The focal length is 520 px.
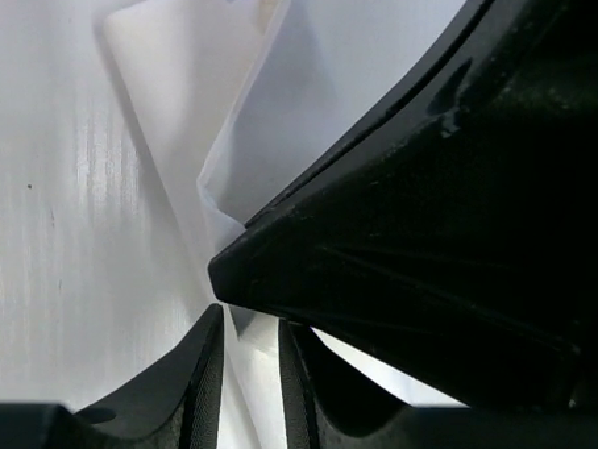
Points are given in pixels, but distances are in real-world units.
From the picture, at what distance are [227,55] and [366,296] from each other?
0.360 feet

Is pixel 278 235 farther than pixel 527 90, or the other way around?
pixel 278 235

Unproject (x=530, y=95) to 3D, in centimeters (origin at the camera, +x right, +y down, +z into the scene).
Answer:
(2.9, -1.6, 6.9)

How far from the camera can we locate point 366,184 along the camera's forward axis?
90 millimetres

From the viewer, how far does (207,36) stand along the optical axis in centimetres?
17.4

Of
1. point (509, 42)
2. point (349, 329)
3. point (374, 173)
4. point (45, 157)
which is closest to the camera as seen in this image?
point (509, 42)

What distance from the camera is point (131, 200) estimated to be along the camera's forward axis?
0.17m

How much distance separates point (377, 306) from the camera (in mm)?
104

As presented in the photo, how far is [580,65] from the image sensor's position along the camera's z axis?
6.5cm

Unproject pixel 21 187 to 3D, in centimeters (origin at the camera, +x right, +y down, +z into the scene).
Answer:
(-8.3, -1.1, 15.0)

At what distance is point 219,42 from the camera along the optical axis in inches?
6.94

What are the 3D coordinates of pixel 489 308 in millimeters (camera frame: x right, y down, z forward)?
(33, 15, 92)

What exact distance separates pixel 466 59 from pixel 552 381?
5.7 cm

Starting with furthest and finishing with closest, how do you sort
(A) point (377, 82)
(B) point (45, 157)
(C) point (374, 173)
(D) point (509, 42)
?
(A) point (377, 82)
(B) point (45, 157)
(C) point (374, 173)
(D) point (509, 42)

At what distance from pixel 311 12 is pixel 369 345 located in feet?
0.43

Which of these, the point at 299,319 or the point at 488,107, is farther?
the point at 299,319

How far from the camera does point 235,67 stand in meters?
0.18

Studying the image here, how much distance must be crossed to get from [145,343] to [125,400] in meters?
0.09

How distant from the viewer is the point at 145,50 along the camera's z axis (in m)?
0.17

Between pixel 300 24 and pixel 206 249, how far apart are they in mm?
87

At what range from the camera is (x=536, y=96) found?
2.71 inches

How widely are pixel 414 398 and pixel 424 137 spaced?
6.95 inches

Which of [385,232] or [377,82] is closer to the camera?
[385,232]
